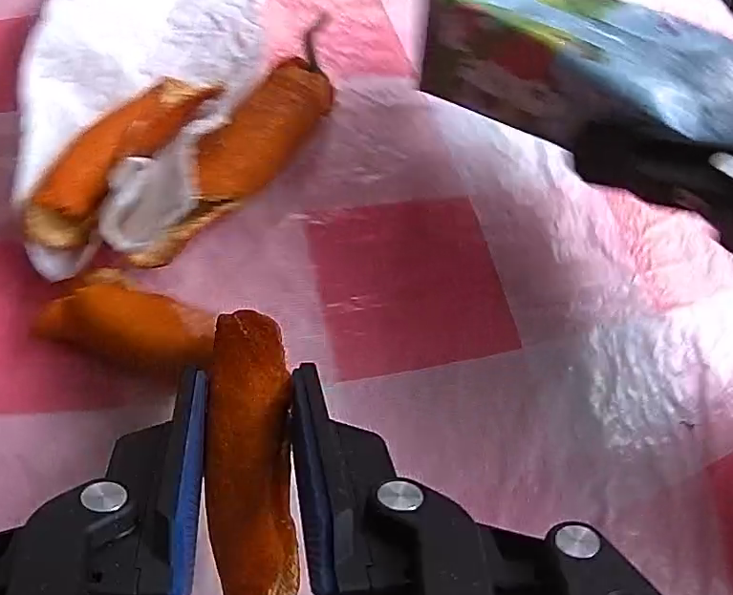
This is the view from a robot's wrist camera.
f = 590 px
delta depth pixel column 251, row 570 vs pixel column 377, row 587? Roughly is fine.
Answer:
3 cm
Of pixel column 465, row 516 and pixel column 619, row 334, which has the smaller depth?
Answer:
pixel column 465, row 516
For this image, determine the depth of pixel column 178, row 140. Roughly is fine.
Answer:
14 cm
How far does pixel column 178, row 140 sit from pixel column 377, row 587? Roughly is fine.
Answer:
12 cm
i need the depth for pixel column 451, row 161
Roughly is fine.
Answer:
20 cm
